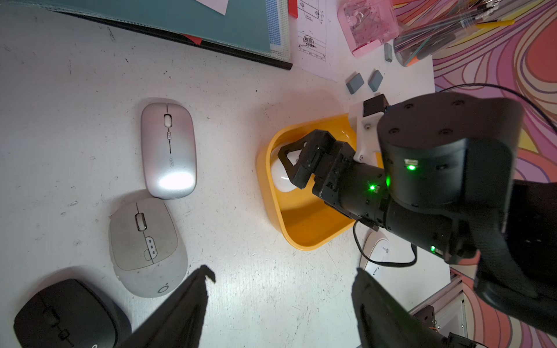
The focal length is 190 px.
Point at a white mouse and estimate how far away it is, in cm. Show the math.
Position in the image: (148, 248)
Opposite edges: (132, 203), (161, 295)
Size in the image = sqrt((161 - 132)**2 + (295 - 203)**2) = 96 px
Physical size ~ 10.1 cm
Distance = focal length * physical size / size in the image = 190 * 10.1 / 96 = 20.0 cm
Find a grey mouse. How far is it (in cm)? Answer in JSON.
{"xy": [167, 125], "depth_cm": 23.1}
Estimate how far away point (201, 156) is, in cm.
26.8
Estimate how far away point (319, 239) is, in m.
0.300
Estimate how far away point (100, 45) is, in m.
0.222
